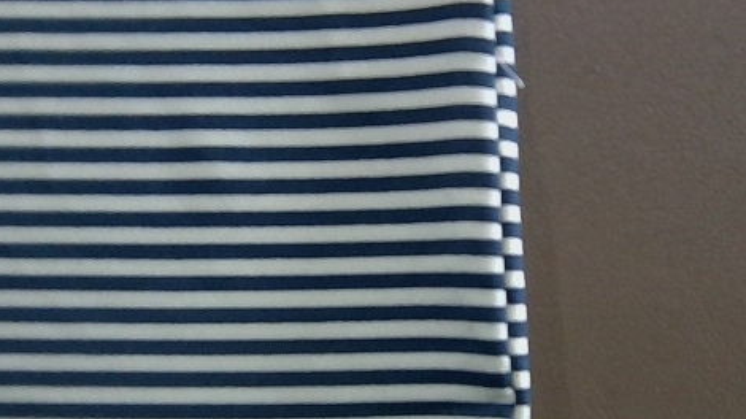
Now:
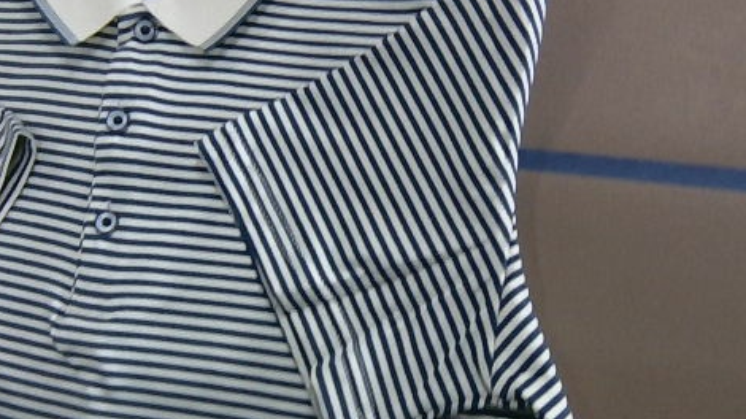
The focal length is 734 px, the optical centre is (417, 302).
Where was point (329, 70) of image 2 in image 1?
out of view
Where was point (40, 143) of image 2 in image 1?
out of view
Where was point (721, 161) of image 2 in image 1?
out of view
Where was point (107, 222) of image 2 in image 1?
out of view
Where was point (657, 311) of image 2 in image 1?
out of view
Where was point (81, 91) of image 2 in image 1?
out of view
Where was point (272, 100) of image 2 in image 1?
out of view
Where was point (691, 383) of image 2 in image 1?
out of view
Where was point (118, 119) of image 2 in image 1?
out of view
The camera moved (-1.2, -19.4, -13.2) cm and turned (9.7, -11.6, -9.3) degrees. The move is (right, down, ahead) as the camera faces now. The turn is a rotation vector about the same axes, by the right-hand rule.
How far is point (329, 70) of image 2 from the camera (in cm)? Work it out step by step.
Same point in image 1: out of view, so can't triangulate
Depth ≈ 34.4 cm
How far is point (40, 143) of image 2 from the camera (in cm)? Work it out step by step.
Same point in image 1: out of view, so can't triangulate
Depth ≈ 36.4 cm
